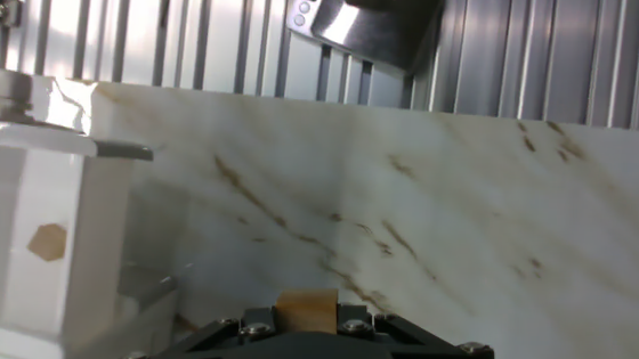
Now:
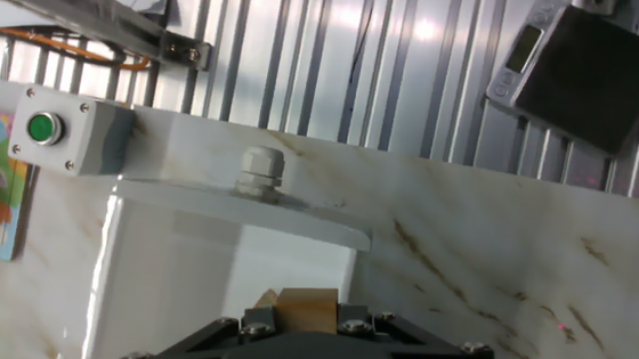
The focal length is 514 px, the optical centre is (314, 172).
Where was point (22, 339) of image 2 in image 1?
out of view
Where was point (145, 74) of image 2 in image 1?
out of view
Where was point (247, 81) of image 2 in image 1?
[58, 34]
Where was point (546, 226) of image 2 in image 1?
[354, 147]
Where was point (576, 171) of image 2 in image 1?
[379, 93]
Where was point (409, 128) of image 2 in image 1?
[220, 66]
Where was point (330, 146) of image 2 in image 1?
[145, 90]
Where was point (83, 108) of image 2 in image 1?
out of view
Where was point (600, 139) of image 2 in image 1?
[393, 58]
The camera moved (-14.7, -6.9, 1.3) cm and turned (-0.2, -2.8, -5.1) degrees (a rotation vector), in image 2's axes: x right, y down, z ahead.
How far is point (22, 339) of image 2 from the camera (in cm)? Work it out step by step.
Match in image 1: out of view, so can't triangulate
Depth ~ 53.5 cm
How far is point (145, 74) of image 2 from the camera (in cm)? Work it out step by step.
Match in image 1: out of view, so can't triangulate
Depth ~ 52.1 cm
